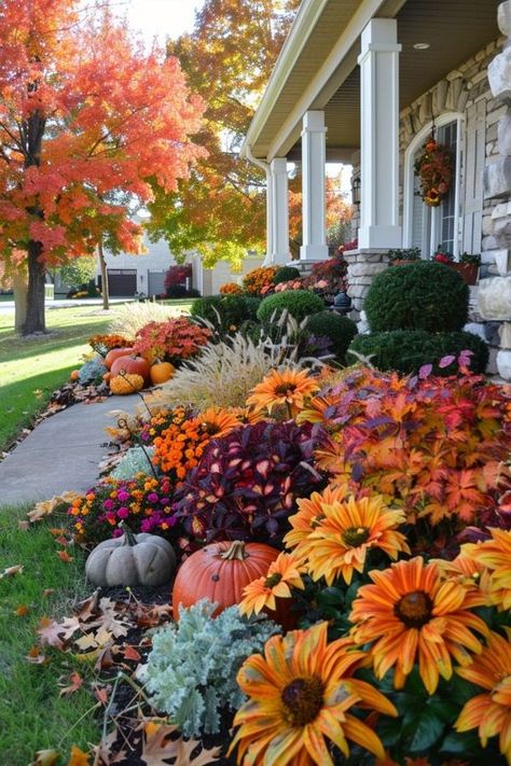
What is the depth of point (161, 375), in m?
7.23
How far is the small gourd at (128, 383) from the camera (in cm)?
700.8
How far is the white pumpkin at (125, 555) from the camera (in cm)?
292.0
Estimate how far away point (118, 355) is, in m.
7.92
